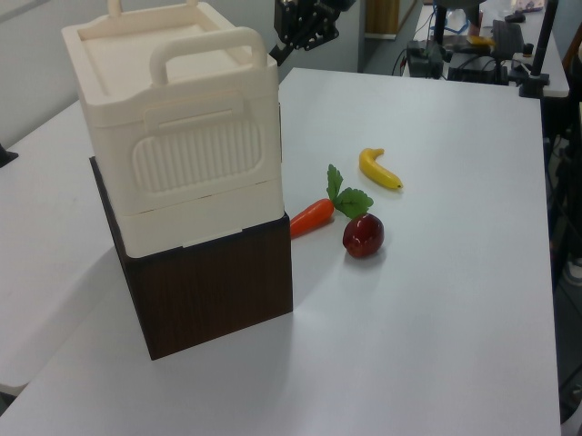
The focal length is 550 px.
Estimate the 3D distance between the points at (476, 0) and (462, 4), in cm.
1.8
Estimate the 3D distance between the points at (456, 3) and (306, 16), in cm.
21.7
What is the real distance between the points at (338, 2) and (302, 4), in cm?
5.2
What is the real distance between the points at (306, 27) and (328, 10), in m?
0.040
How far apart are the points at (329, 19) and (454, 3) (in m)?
0.204
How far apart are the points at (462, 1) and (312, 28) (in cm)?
23.0
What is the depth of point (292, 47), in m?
0.852
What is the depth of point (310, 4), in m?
0.788
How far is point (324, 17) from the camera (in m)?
0.814
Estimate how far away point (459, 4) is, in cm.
69.1
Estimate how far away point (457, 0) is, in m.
0.680
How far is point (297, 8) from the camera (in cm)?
79.0
